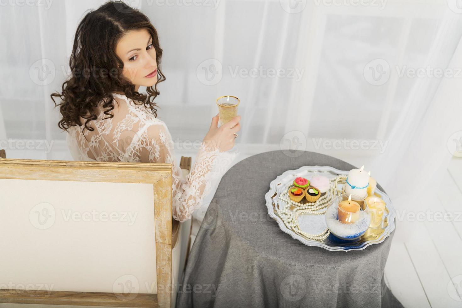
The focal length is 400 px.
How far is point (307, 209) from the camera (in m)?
1.482
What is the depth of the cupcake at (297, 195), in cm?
150.6
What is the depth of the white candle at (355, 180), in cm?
137.3
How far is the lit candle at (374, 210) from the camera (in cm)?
138.6
